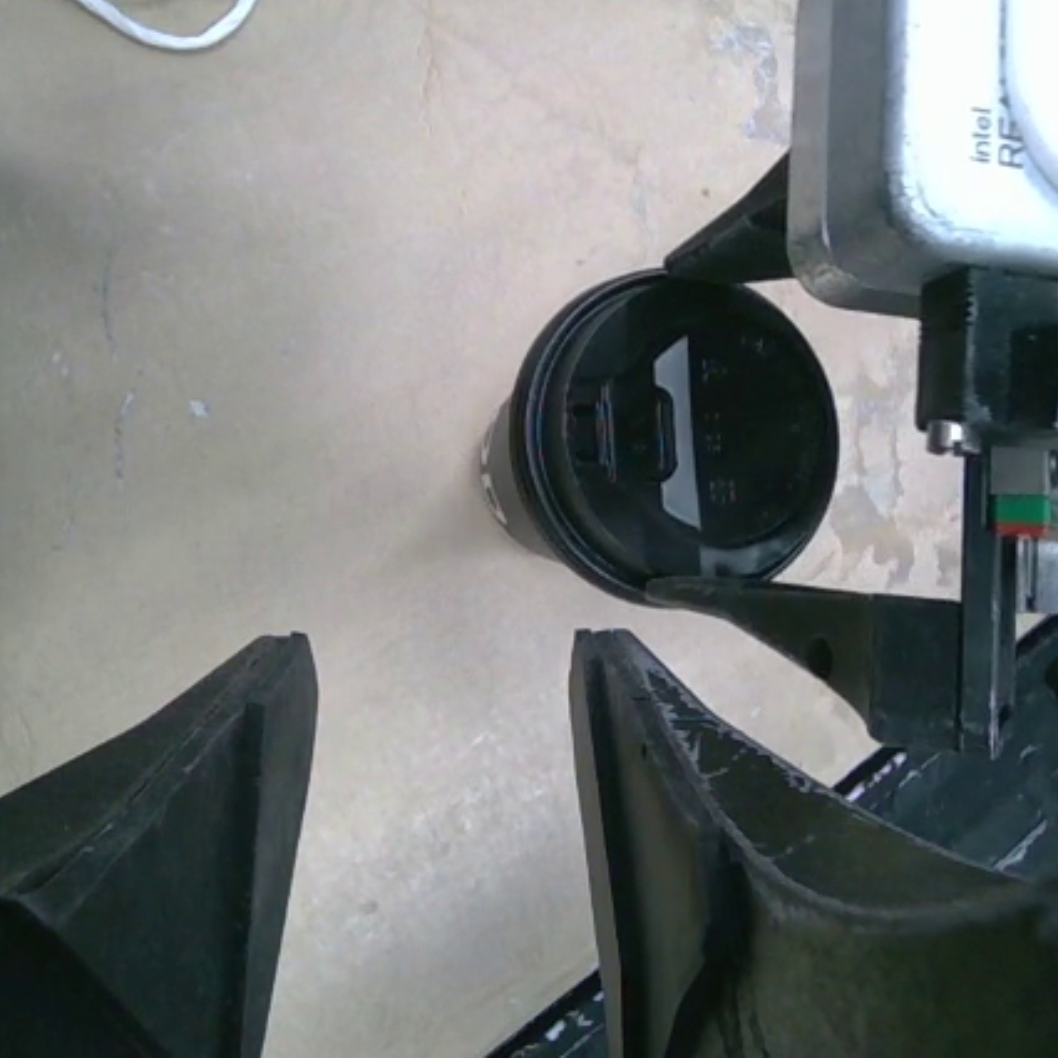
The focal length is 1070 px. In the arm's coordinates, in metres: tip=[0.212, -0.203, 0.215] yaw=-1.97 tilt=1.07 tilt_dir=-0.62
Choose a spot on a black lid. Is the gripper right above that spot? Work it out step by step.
Black lid: at (681, 411)
Where the gripper would land: (227, 670)
Error right in the image ≈ 0.094 m
Error up in the image ≈ 0.066 m
Image right, in the arm's axes = (cos(yaw), sin(yaw)) = (cos(-1.97), sin(-1.97)) = (-0.389, -0.921)
Image up, in the arm's axes = (-sin(yaw), cos(yaw)) = (0.921, -0.389)
Move = error right × image right + error up × image up = 0.094 × (-0.389, -0.921) + 0.066 × (0.921, -0.389) = (0.024, -0.112) m
Target = tip + move = (0.212, -0.203) + (0.024, -0.112) = (0.236, -0.315) m
Length of the move = √(0.024² + (-0.112)²) = 0.115 m
Lined up (within 0.02 m)? 0.115 ≥ 0.02, so no
